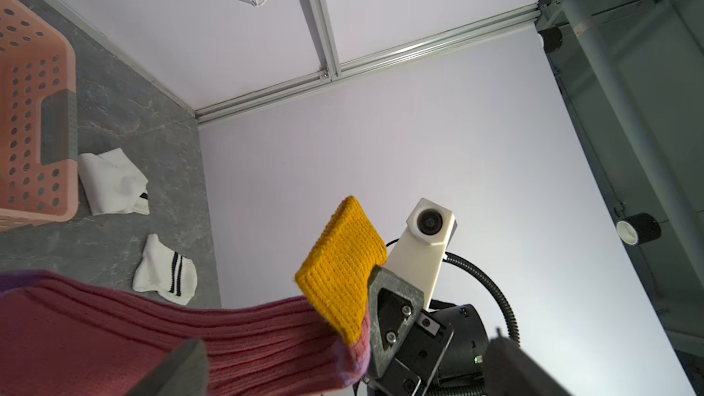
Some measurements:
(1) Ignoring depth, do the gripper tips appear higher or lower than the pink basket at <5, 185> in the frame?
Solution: lower
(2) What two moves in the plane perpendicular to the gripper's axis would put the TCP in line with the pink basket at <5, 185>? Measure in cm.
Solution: left by 35.0, then down by 6.6
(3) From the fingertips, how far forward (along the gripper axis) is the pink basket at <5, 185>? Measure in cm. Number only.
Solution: 22.8
